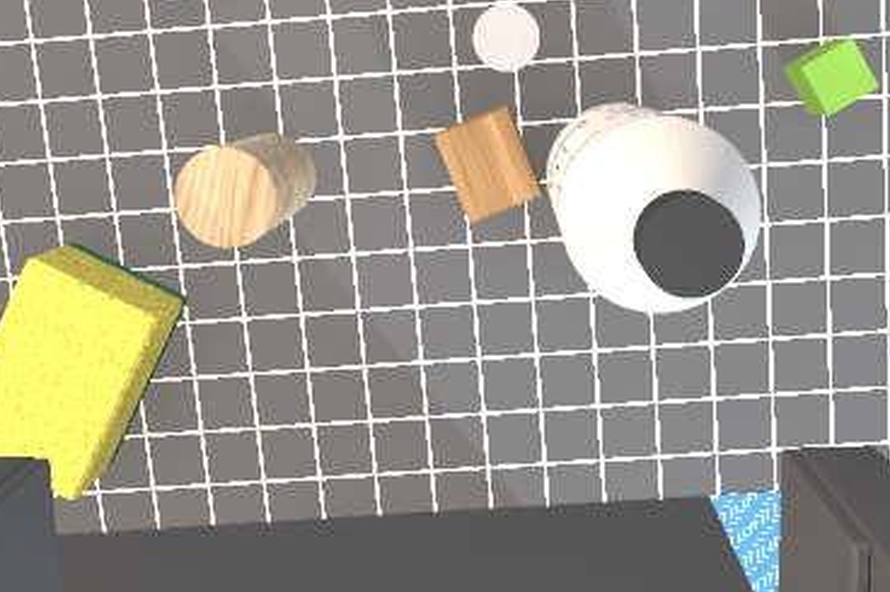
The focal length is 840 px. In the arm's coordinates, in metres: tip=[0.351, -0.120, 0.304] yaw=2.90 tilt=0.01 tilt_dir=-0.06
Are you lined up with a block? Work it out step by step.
Block: at (489, 163)
Going straight down, the gripper lands at: (485, 186)
Error right in the picture ≈ 0.003 m
Error up in the picture ≈ 0.010 m
Picture right, in the arm's axes = (cos(yaw), sin(yaw)) = (cos(2.90), sin(2.90)) = (-0.971, 0.239)
Picture up, in the arm's axes = (-sin(yaw), cos(yaw)) = (-0.239, -0.971)
Move = error right × picture right + error up × picture up = 0.003 × (-0.971, 0.239) + 0.010 × (-0.239, -0.971) = (-0.005, -0.009) m
New position = tip + move = (0.351, -0.120) + (-0.005, -0.009) = (0.346, -0.129) m
Length of the move = √((-0.005)² + (-0.009)²) = 0.010 m
Lined up (within 0.02 m)? 0.010 < 0.02, so yes
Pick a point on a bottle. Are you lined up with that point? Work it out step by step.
Bottle: at (673, 225)
Going straight down, the gripper lands at: (485, 186)
Error right in the picture ≈ 0.057 m
Error up in the picture ≈ 0.006 m (as if seen from straight overhead; perspective puts the point's pixel below the landing spot)
Picture right, in the arm's axes = (cos(yaw), sin(yaw)) = (cos(2.90), sin(2.90)) = (-0.971, 0.239)
Picture up, in the arm's axes = (-sin(yaw), cos(yaw)) = (-0.239, -0.971)
Move = error right × picture right + error up × picture up = 0.057 × (-0.971, 0.239) + 0.006 × (-0.239, -0.971) = (-0.057, 0.008) m
New position = tip + move = (0.351, -0.120) + (-0.057, 0.008) = (0.294, -0.112) m
Length of the move = √((-0.057)² + 0.008²) = 0.058 m
Lined up (within 0.02 m)? 0.058 ≥ 0.02, so no
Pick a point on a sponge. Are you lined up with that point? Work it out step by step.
Sponge: at (68, 366)
Going straight down, the gripper lands at: (485, 186)
Error right in the picture ≈ -0.191 m
Error up in the picture ≈ -0.078 m
Picture right, in the arm's axes = (cos(yaw), sin(yaw)) = (cos(2.90), sin(2.90)) = (-0.971, 0.239)
Picture up, in the arm's axes = (-sin(yaw), cos(yaw)) = (-0.239, -0.971)
Move = error right × picture right + error up × picture up = -0.191 × (-0.971, 0.239) + (-0.078) × (-0.239, -0.971) = (0.204, 0.030) m
New position = tip + move = (0.351, -0.120) + (0.204, 0.030) = (0.555, -0.090) m
Length of the move = √(0.204² + 0.030²) = 0.206 m
Lined up (within 0.02 m)? 0.206 ≥ 0.02, so no
